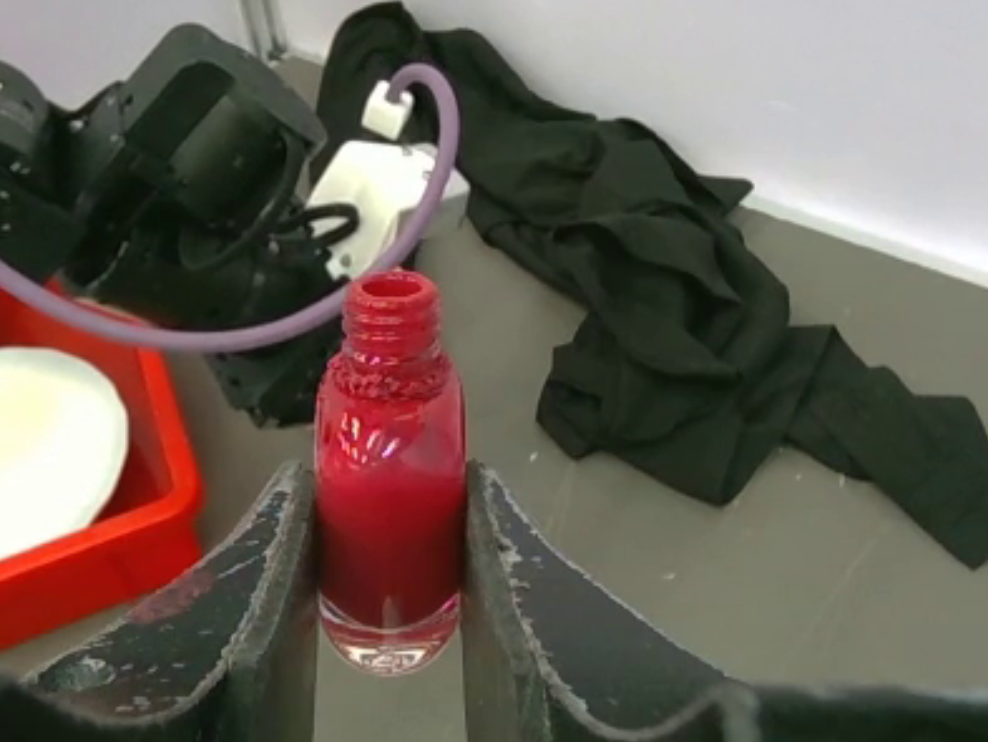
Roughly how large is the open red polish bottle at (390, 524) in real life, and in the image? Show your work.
True size ≈ 5.6 cm
Endpoints: (390, 272), (390, 675)
Apparent size = 675 − 272 = 403 px
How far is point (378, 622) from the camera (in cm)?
13.2
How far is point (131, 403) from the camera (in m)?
0.676
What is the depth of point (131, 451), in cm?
64.5
